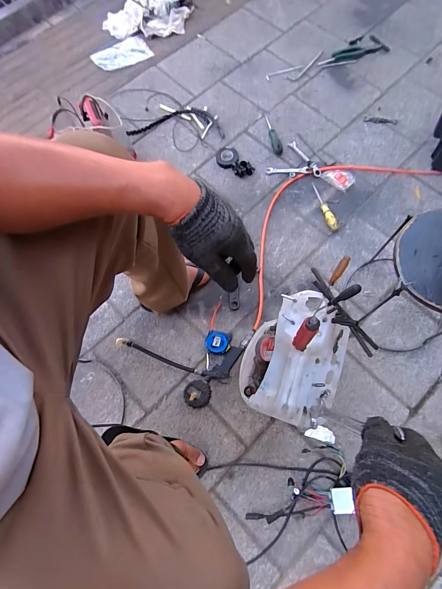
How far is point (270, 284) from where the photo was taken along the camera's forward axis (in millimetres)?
879

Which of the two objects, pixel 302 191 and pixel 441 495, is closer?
pixel 441 495

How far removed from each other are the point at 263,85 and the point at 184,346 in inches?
40.87

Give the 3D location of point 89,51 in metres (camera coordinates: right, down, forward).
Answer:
(-0.506, -0.950, 1.313)

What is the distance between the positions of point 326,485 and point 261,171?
0.96 meters

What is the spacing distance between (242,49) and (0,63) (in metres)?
0.94

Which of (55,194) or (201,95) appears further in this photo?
(201,95)

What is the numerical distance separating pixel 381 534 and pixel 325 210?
87.9 centimetres

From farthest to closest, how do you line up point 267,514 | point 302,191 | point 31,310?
point 302,191 > point 267,514 > point 31,310

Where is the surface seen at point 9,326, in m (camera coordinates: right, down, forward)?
(-0.264, 0.045, 0.397)

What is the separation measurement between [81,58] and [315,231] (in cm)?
117.6

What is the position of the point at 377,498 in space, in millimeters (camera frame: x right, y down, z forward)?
(134, 176, 223)

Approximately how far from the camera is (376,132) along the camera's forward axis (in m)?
1.05

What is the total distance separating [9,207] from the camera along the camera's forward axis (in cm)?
33.3

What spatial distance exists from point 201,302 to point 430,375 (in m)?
0.67

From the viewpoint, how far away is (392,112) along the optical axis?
1.08 m

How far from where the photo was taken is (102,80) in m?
1.23

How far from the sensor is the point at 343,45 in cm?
122.3

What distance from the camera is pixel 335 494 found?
0.63m

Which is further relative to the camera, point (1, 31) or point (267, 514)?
point (1, 31)

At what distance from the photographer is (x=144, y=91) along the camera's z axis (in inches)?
47.65

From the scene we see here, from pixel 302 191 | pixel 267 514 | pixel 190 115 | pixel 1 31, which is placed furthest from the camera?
pixel 1 31

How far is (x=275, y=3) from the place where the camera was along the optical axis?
134.1cm
